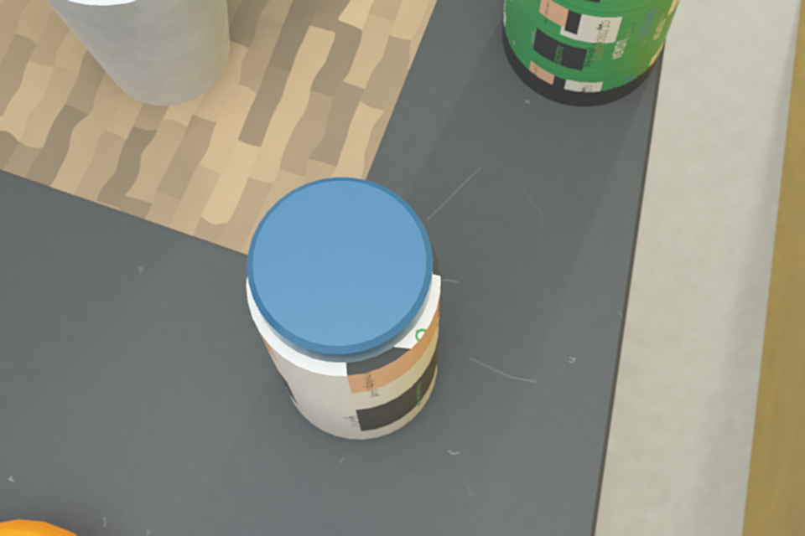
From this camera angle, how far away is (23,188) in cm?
54.3

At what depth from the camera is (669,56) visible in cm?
124.5

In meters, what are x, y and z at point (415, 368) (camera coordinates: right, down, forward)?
(0.004, 0.033, 0.431)

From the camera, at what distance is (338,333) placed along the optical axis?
1.250 ft

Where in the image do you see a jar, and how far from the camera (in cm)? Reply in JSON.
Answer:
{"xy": [347, 304], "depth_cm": 38.4}

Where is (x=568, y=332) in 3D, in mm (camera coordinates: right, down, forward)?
(66, 26, 521)

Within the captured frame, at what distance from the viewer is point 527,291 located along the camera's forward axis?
526mm

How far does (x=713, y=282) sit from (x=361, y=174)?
704 millimetres

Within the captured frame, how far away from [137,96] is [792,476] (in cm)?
62.9

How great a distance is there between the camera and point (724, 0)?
1.26m

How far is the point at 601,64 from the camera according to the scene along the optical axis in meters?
0.51

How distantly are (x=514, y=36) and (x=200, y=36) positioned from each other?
127 millimetres

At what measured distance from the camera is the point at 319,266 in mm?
387

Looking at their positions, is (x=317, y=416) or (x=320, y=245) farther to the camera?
(x=317, y=416)

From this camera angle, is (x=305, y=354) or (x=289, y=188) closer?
(x=305, y=354)

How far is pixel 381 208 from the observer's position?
0.39m

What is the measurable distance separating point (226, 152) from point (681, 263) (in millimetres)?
717

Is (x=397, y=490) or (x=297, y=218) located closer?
(x=297, y=218)
